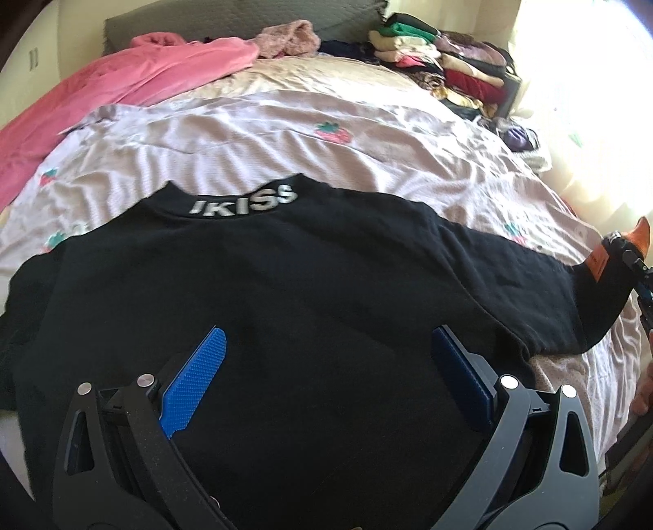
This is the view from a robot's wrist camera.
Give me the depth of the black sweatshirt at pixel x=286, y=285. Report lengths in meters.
About 0.163 meters from the camera.
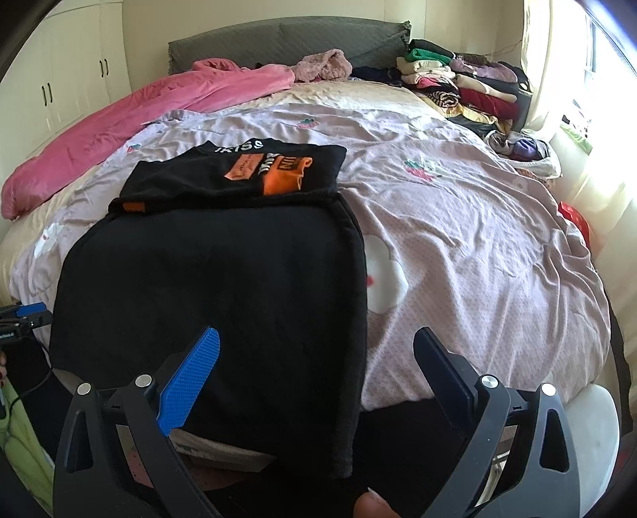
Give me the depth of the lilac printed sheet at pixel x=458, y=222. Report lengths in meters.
About 0.266 meters from the camera.
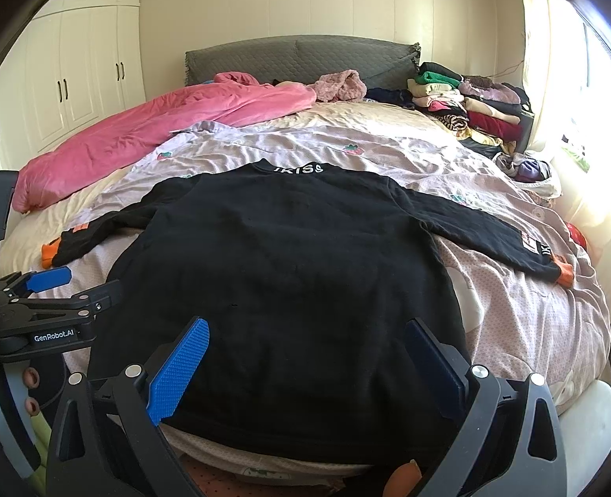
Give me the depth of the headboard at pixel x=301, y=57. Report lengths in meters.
About 1.588 meters from the camera.
